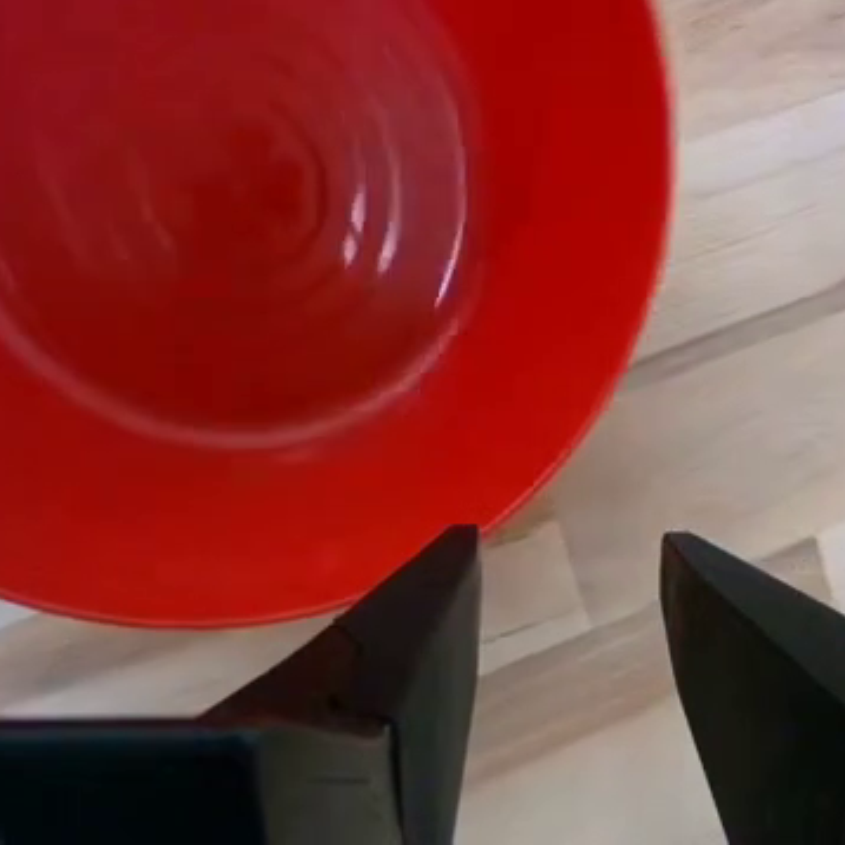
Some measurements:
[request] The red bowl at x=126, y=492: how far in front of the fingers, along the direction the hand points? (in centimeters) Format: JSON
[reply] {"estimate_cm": 2.1}
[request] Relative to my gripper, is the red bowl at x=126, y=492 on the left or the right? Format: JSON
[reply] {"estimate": "left"}
